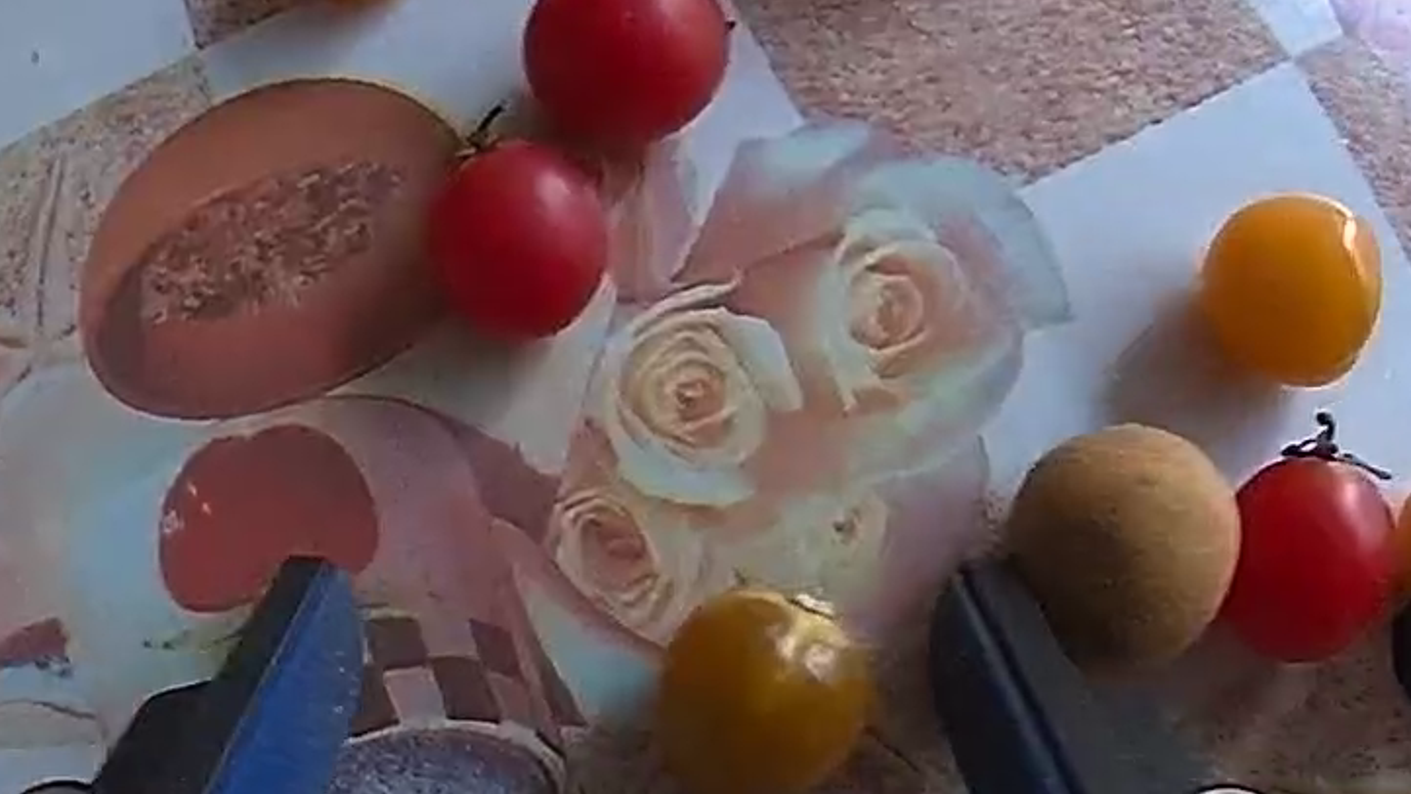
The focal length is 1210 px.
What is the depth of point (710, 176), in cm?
14.2
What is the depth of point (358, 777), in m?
0.12
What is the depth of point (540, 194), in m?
0.12
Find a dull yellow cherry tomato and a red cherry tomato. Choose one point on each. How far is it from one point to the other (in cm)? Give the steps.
Dull yellow cherry tomato: at (769, 685), depth ≈ 10.5 cm
Red cherry tomato: at (518, 233), depth ≈ 12.4 cm
Gap in the image plane ≈ 4.8 cm
Depth gap = 12.4 - 10.5 = 1.9 cm
Total distance = sqrt(gap in the image plane^2 + depth gap^2) = sqrt(4.8^2 + 1.9^2) = 5.2 cm
